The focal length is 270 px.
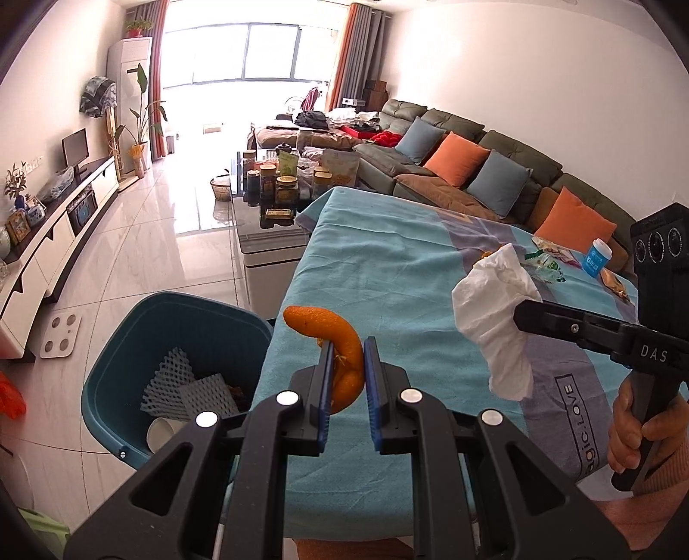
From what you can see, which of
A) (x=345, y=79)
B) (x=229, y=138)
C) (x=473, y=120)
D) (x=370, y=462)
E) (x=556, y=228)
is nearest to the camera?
(x=370, y=462)

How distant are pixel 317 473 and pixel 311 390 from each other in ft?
0.266

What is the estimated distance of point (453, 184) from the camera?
1.727 meters

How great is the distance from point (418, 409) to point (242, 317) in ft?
0.781

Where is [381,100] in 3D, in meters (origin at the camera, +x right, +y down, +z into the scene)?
(0.452, -2.366, 2.935)

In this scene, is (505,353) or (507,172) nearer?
(505,353)

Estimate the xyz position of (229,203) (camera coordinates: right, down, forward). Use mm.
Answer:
(-902, -566, 1830)

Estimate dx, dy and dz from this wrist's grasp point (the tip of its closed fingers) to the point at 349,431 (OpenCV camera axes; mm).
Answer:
(2, 62, 16)

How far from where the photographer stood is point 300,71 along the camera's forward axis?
3648mm

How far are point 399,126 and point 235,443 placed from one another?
2863 millimetres

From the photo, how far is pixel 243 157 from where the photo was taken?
116.3 cm

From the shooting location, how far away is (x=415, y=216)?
1.324 feet

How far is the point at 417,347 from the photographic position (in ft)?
0.679

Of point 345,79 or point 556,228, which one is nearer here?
point 556,228

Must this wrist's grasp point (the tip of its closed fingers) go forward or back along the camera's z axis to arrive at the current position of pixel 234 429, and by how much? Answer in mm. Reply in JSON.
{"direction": "back", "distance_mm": 62}

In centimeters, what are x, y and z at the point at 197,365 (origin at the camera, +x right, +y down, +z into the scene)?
(-21.0, 12.3, 31.3)

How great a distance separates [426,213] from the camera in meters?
0.420

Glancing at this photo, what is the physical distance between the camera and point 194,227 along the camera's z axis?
5.077ft

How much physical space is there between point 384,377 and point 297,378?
33 millimetres

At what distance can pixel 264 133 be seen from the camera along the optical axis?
2.046m

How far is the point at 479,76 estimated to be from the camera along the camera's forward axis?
1.677 meters

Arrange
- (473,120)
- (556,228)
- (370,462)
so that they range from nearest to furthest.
(370,462)
(556,228)
(473,120)

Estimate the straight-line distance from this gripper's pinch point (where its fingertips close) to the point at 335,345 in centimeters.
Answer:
1.0

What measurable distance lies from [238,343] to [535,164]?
6.346 feet

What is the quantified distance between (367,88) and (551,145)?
2.652m

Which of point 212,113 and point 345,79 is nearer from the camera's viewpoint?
point 345,79

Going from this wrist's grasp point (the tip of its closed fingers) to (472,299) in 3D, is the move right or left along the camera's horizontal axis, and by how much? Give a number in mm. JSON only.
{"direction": "right", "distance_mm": 75}
